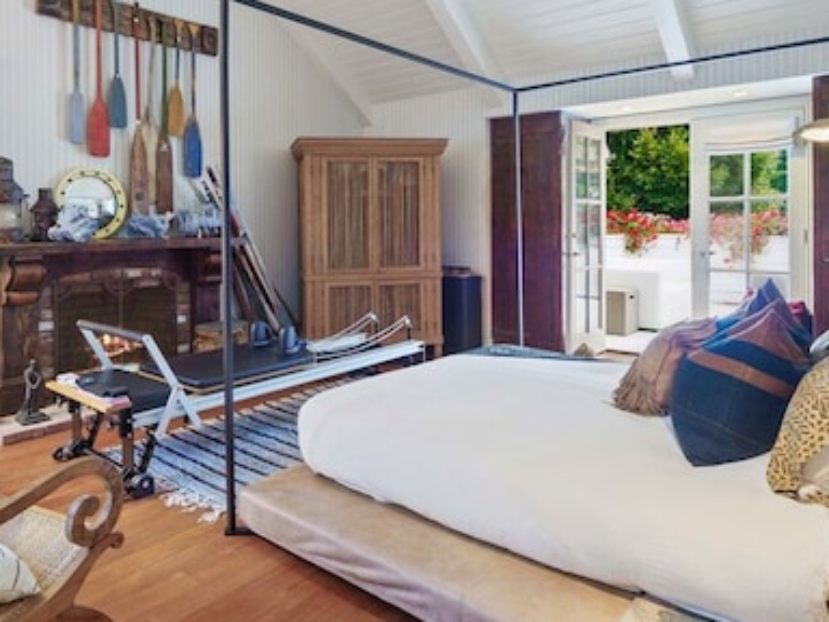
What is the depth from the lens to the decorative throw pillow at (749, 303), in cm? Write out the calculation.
Edges: (715, 324), (781, 290)
Actual span parallel to the image plane ≈ 25.8 cm
Span in pixels = √((781 - 715)² + (324 - 290)²) = 74 px
Focal length ≈ 640 px
Depth = focal length × actual span / span in pixels = 640 × 25.8 / 74 = 223.1 cm
